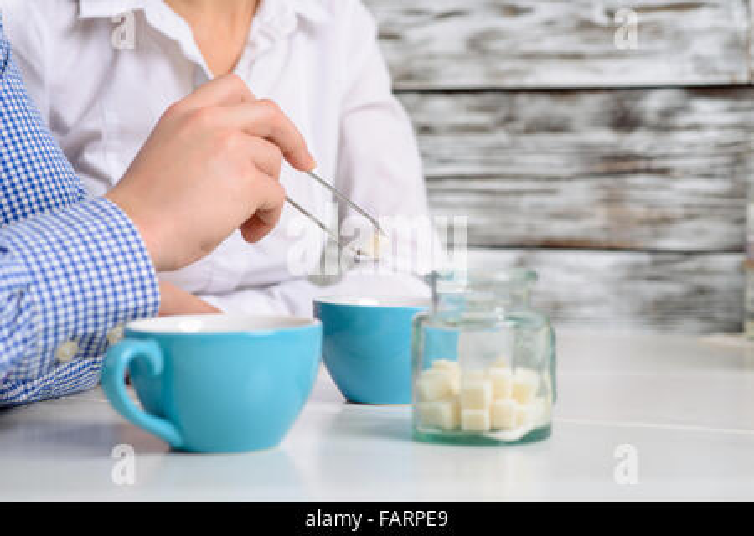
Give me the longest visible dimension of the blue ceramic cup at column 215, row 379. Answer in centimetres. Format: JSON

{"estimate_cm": 11.9}

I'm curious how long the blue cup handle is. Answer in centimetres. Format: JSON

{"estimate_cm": 6.3}

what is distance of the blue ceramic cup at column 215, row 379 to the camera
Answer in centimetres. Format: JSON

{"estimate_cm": 80.0}

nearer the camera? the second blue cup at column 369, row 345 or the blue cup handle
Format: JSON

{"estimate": "blue cup handle"}

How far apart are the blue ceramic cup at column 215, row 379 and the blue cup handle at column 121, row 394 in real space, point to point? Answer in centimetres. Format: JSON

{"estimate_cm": 5.2}

